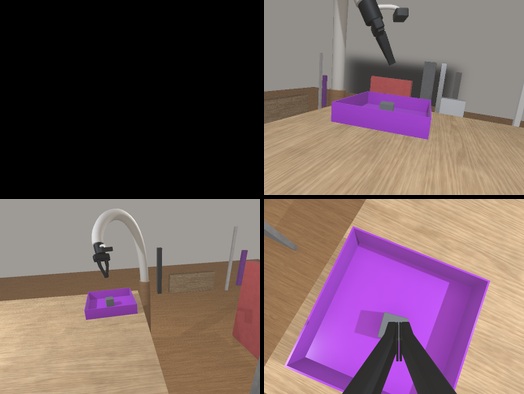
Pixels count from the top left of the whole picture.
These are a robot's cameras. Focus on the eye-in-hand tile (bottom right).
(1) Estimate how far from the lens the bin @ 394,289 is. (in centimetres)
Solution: Approximately 32.5 cm.
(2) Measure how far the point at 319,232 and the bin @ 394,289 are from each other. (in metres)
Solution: Estimated: 1.191 m.
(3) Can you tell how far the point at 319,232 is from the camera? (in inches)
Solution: 47.9 in or so.
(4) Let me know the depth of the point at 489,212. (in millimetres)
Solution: It's 362 mm away.
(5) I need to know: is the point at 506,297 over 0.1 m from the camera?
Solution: yes
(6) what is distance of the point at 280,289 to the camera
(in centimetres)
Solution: Roughly 114.0 cm from the viewpoint.
